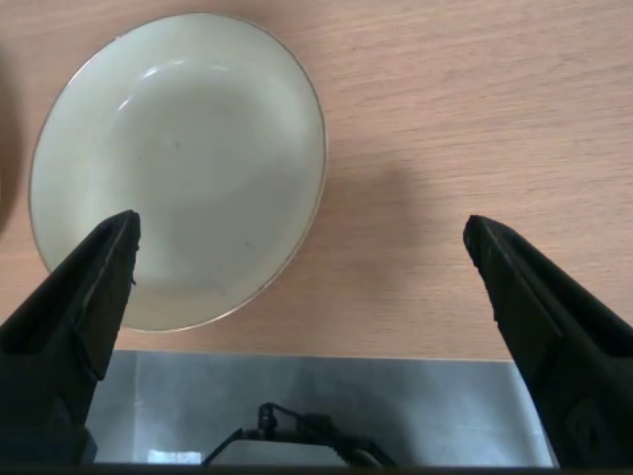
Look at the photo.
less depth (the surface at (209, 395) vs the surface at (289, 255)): The surface at (289, 255)
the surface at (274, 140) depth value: 0.227 m
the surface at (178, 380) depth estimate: 1.023 m
